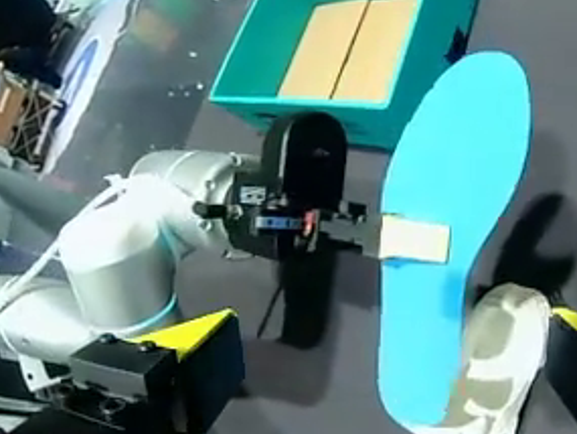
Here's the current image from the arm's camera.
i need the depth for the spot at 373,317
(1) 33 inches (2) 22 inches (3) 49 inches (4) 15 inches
2
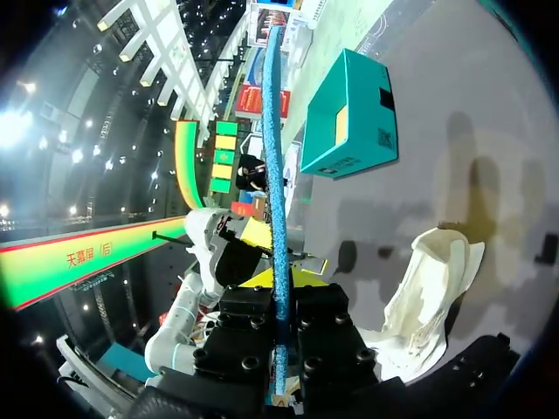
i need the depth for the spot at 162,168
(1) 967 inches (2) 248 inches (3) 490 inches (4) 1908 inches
2
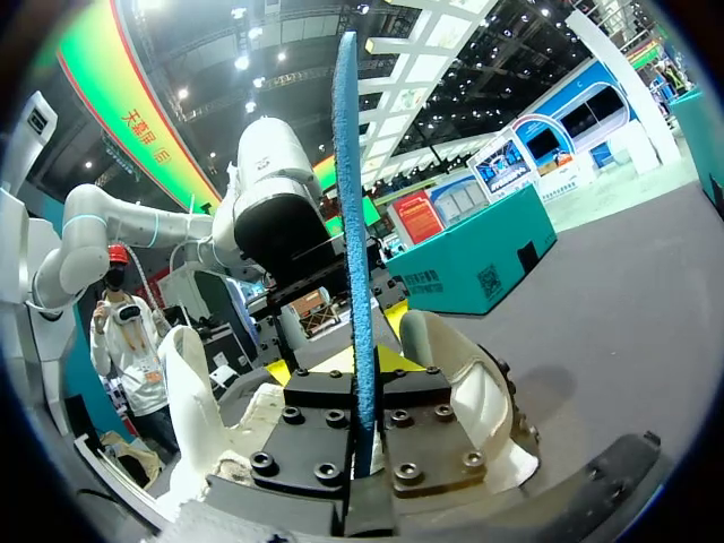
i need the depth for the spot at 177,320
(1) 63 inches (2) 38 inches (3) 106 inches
1
